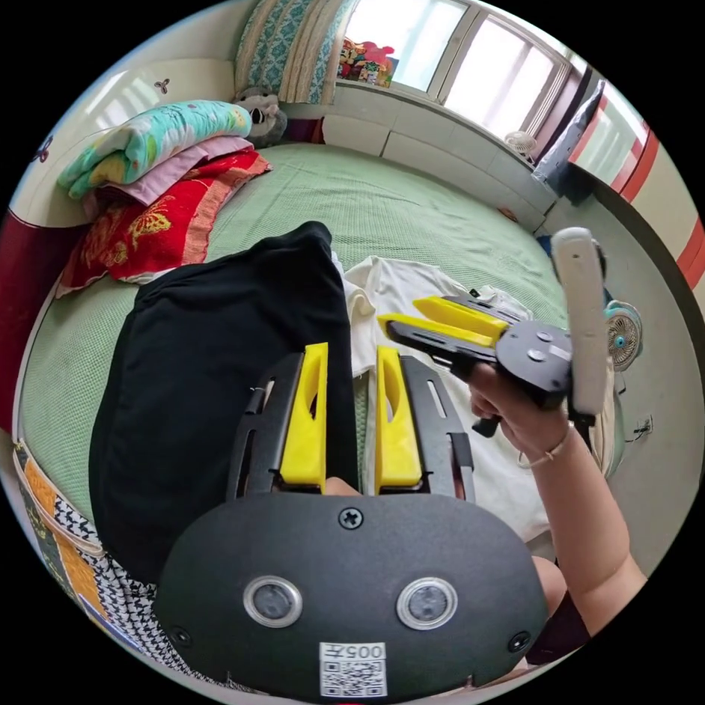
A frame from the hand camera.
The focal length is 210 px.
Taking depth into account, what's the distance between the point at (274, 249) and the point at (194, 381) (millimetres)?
196 millimetres.
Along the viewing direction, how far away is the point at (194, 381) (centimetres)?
19.3 centimetres.
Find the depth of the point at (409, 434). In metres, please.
0.075 metres.
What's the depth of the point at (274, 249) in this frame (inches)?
10.2 inches.
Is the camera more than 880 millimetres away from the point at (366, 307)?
No.
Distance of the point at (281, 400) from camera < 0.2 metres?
Yes.
